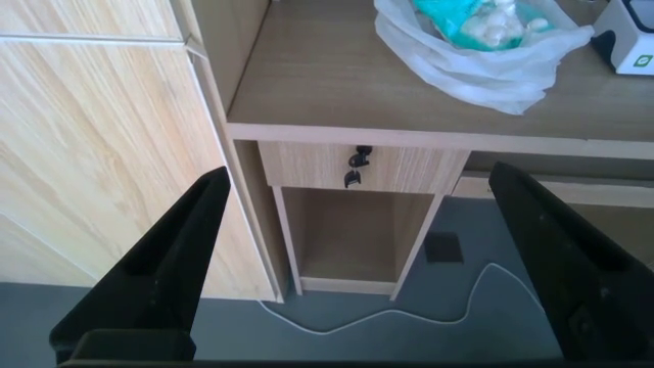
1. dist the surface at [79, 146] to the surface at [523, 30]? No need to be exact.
0.66 meters
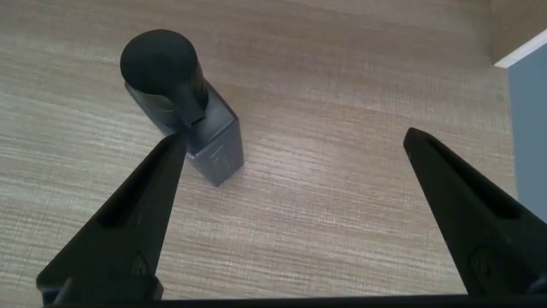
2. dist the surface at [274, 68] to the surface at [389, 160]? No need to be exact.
0.13 meters
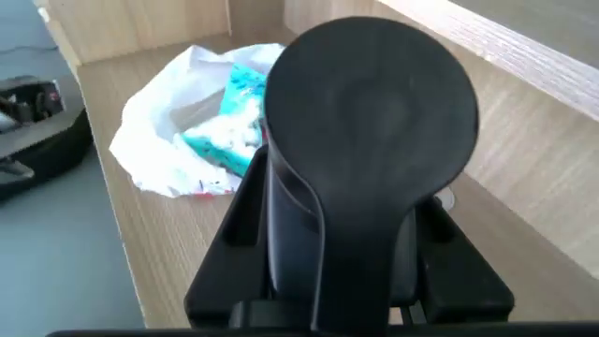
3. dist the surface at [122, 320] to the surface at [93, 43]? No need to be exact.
0.84 meters
